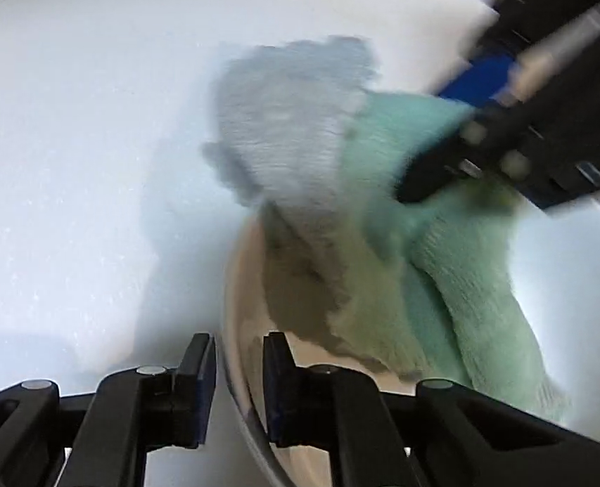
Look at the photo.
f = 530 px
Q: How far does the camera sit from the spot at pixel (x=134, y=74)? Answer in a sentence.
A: It's 28 centimetres away.
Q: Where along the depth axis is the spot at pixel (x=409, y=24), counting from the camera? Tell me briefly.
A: 35 centimetres or so.
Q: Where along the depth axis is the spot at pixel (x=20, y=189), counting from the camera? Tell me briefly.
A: 22 centimetres.
